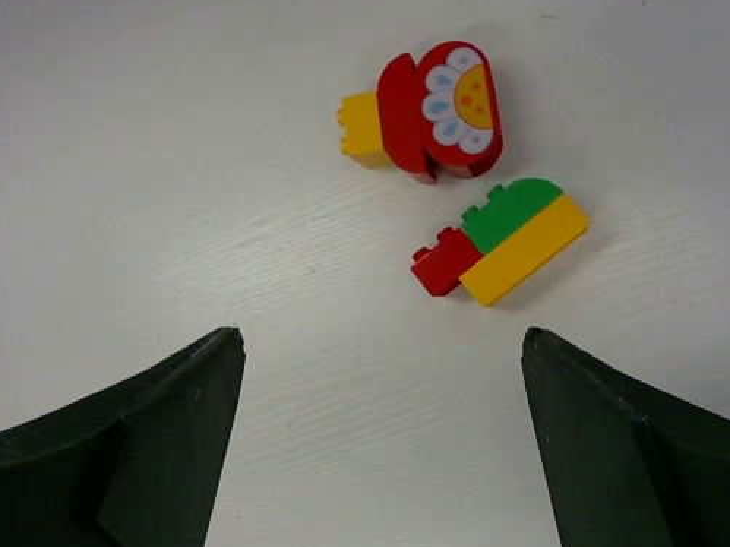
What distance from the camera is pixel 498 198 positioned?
27.1 centimetres

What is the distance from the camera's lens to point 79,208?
1.243ft

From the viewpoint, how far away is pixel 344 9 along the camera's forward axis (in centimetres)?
32.9

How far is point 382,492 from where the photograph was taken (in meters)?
0.31

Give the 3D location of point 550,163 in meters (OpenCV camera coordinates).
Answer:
(0.096, -0.057, 0.293)

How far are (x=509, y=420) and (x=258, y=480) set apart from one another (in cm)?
14.8

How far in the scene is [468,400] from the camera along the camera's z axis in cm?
30.1

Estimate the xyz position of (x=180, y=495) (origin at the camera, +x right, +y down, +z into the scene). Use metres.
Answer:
(-0.034, 0.041, 0.109)

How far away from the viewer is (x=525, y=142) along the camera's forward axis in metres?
0.30

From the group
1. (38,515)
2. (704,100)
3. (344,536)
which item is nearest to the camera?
(38,515)

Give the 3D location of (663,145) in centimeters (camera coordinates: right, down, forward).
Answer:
(14.7, -6.3, 27.7)

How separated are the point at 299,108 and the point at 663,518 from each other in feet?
0.99

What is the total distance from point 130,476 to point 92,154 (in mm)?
340

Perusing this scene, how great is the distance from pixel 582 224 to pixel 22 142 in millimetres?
367

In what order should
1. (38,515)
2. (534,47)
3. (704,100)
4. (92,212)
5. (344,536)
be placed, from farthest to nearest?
(92,212), (344,536), (534,47), (704,100), (38,515)

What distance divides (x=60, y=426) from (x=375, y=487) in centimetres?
25.1

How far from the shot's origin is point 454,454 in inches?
11.91

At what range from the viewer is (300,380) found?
32.9cm

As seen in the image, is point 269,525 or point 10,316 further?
point 10,316

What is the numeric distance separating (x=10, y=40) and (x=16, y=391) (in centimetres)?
24.3

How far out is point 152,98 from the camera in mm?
365

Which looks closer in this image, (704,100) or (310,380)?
(704,100)
